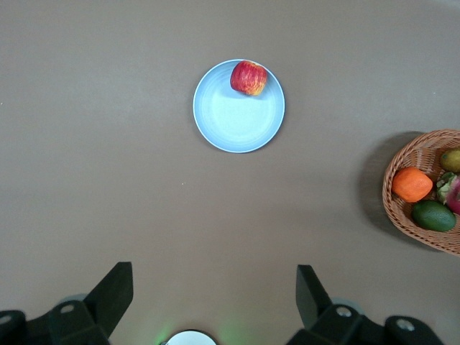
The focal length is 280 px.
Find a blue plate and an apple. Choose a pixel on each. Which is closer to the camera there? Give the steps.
Blue plate: pixel (231, 119), depth ~ 62.5 cm
Apple: pixel (248, 78), depth ~ 54.5 cm
Compare the depths: 54.5 < 62.5
Closer: apple
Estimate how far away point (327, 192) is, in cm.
65.8
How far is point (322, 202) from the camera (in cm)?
66.3
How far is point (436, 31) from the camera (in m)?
0.595
